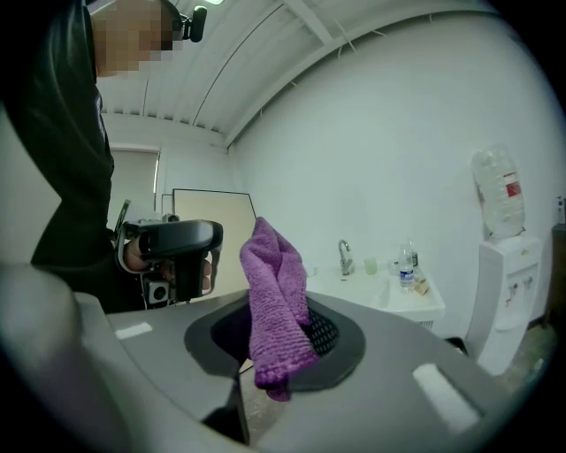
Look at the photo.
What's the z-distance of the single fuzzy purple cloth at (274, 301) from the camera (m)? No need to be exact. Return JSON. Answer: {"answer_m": 0.07}
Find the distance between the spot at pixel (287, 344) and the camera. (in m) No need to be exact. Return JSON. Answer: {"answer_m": 0.05}
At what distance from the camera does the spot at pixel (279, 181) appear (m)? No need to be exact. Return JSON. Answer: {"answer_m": 1.39}
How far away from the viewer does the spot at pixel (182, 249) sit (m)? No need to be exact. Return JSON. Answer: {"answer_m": 0.11}
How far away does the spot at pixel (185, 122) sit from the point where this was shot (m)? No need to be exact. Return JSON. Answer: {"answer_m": 1.39}
